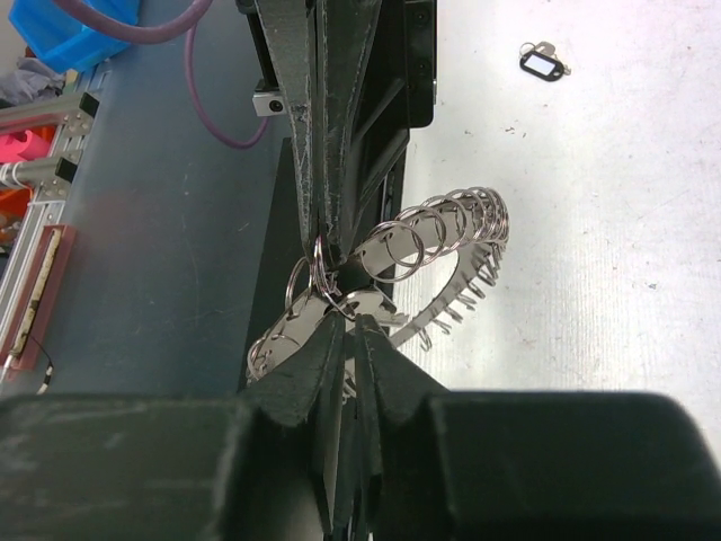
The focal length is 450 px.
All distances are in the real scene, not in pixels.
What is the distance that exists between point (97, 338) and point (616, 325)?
578 millimetres

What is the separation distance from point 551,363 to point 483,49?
35.2 centimetres

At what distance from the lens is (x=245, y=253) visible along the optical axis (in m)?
0.519

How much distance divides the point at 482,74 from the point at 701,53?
198 mm

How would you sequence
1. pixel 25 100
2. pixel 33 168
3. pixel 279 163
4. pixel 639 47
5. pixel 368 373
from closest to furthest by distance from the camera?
1. pixel 368 373
2. pixel 639 47
3. pixel 279 163
4. pixel 33 168
5. pixel 25 100

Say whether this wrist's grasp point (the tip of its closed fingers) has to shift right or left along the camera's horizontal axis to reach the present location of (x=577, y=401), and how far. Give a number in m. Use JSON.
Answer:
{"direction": "right", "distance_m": 0.020}

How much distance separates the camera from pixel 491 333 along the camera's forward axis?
1.289 ft

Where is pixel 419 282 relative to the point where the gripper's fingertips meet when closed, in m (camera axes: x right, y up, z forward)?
(0.063, 0.006, 0.283)

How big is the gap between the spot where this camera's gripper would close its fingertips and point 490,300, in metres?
0.282

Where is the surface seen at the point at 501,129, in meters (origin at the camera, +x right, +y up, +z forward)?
(0.148, 0.144, 0.455)

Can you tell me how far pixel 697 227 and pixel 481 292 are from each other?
18.3 centimetres

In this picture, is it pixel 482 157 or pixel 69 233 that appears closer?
pixel 482 157

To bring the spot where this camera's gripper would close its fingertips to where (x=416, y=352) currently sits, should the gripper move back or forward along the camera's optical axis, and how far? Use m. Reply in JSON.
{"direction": "forward", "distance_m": 0.262}

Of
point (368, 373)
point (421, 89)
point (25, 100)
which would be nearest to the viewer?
point (368, 373)

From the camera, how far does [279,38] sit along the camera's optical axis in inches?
5.36

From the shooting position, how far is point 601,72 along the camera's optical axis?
43.7 centimetres

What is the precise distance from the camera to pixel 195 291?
0.526 metres

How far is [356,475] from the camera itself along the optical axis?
0.395 meters

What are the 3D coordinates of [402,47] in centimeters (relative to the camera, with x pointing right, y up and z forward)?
(1.6, 8.2, 16.3)

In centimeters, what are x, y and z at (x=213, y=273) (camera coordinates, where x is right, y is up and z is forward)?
(-17.1, -0.5, 52.5)

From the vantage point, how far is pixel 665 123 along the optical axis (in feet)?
1.310

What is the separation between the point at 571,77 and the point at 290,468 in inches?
19.88

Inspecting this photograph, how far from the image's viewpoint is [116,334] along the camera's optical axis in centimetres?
54.7

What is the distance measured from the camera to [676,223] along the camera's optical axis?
36.9 centimetres

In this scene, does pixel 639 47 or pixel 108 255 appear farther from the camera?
pixel 108 255

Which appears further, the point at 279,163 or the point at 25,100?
the point at 25,100

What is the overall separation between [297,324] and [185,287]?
1.364 ft
